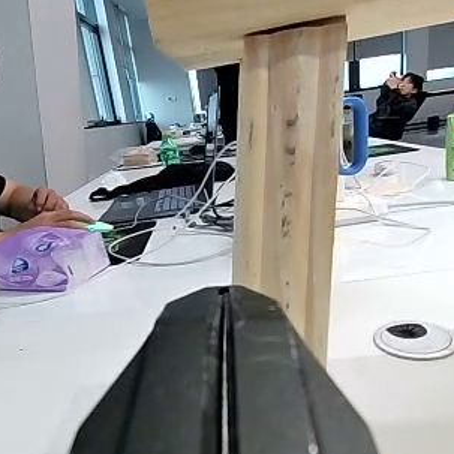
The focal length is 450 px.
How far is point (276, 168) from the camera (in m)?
0.18
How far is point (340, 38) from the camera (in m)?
0.16
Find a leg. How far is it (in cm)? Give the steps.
Location: (289, 110)
Edges: (237, 186), (334, 192)
Size in the image = sqrt((334 - 237)**2 + (192 - 186)**2) = 97 px
Physical size ~ 3.9 cm
Distance from the camera = focal length * physical size / size in the image = 450 * 3.9 / 97 = 18.1 cm
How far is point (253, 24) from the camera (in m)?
0.15
